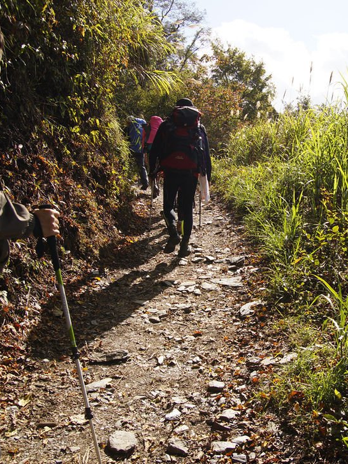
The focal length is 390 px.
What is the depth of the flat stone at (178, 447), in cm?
273.6
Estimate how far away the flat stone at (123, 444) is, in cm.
277.5
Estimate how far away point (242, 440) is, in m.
2.756
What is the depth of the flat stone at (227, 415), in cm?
301.6
